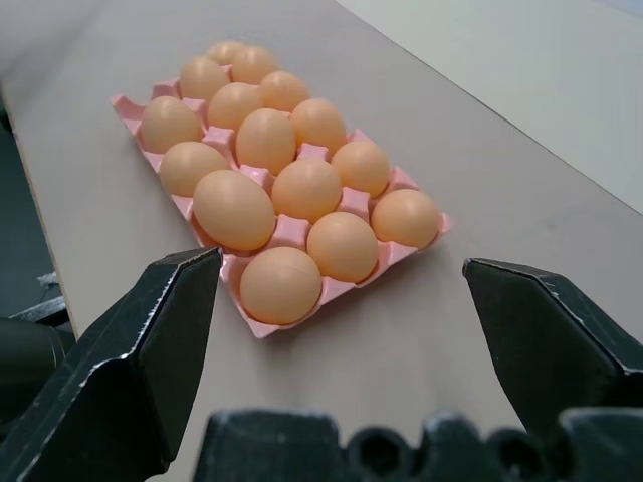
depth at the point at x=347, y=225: 21.1cm
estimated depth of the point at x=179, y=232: 26.1cm
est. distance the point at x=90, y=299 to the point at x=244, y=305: 9.6cm
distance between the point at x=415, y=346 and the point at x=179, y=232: 16.3cm
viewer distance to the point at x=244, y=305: 19.9cm
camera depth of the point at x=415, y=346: 21.3cm
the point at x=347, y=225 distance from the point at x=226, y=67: 20.5cm
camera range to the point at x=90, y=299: 22.5cm
